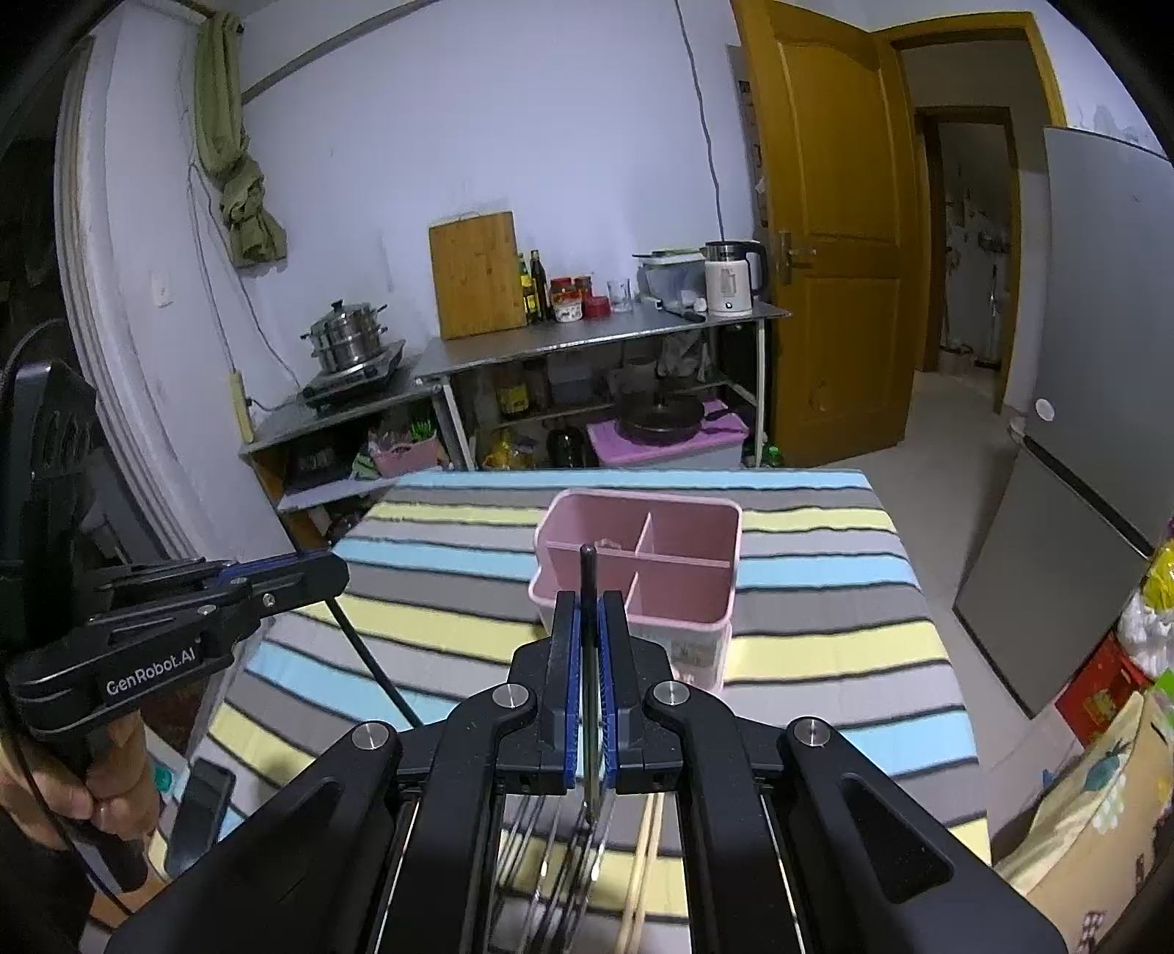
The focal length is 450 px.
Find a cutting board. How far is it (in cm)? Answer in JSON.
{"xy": [475, 253], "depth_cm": 140.8}
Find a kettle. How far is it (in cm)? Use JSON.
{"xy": [731, 289], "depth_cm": 122.4}
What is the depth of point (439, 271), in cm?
144.0
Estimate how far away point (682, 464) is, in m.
1.50
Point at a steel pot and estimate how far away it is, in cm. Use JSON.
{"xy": [344, 339], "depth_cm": 121.7}
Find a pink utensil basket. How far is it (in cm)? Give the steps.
Location: (695, 571)
Edges: (535, 575), (734, 596)
Span in pixels = sqrt((734 - 535)^2 + (596 - 575)^2) = 200 px
Actual span: about 15.1 cm
Distance from the camera = focal length * actual span / span in pixels = 450 * 15.1 / 200 = 34.0 cm
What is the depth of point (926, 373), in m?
2.48
